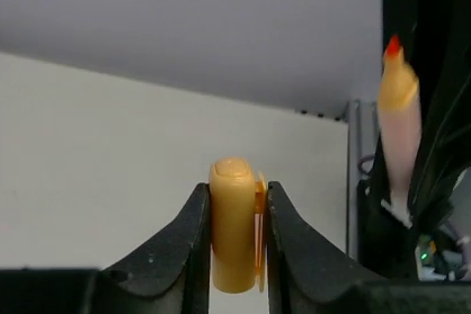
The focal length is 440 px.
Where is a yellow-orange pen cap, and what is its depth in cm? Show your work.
Position in the image: (234, 226)
Opposite edges: (231, 157), (236, 292)
Size in pixels = √((236 − 231)² + (292 − 157)²) = 135 px
Actual size ≈ 4.5 cm
Distance from the camera = focal length × actual size ÷ size in pixels = 440 × 4.5 ÷ 135 = 14.7 cm
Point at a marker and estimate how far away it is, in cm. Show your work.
Position in the image: (398, 125)
Opposite edges: (380, 131), (420, 131)
Size in pixels = 420 − 380 = 40 px
Actual size ≈ 1.9 cm
Distance from the camera = focal length × actual size ÷ size in pixels = 440 × 1.9 ÷ 40 = 20.9 cm
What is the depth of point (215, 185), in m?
0.137
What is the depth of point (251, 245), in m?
0.143
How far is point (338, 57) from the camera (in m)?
0.747
